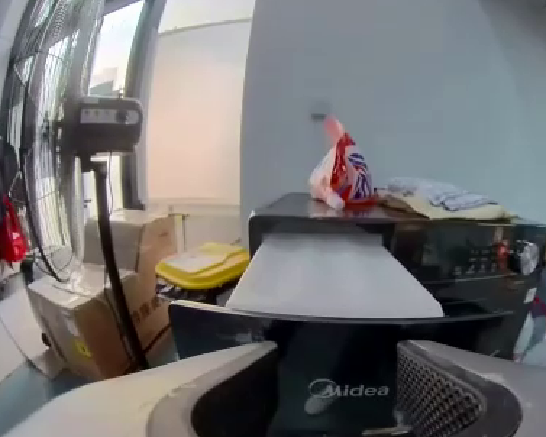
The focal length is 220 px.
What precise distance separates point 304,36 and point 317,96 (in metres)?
0.321

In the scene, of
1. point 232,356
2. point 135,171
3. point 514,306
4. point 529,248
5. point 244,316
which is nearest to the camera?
point 232,356

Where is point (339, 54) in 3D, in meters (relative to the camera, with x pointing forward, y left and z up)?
(0.897, -0.272, 0.799)

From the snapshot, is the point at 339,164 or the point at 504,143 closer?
the point at 339,164

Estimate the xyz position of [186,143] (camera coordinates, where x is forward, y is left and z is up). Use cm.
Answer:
(147.7, 59.4, 49.8)

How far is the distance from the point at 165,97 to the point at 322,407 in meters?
1.834

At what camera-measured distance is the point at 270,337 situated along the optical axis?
0.094 meters

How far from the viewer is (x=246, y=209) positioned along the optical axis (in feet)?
3.626

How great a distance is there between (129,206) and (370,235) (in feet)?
5.863

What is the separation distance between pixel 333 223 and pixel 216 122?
136.6 cm

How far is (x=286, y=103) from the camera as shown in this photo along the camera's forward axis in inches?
38.86

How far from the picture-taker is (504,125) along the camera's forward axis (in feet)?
2.494

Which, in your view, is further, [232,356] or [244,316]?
[244,316]

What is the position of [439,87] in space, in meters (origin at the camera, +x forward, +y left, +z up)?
(0.820, -0.789, 0.699)

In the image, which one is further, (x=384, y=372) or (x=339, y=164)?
(x=339, y=164)

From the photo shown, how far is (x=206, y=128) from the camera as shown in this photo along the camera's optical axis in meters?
1.433

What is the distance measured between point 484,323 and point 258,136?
107.5 centimetres

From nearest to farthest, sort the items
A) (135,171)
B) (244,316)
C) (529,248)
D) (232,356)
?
(232,356)
(244,316)
(529,248)
(135,171)

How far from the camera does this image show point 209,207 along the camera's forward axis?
1.517 m

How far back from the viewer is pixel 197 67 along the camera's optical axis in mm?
1379

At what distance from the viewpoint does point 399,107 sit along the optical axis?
886mm

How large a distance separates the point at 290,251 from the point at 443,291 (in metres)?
0.269

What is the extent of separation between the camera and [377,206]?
0.393m
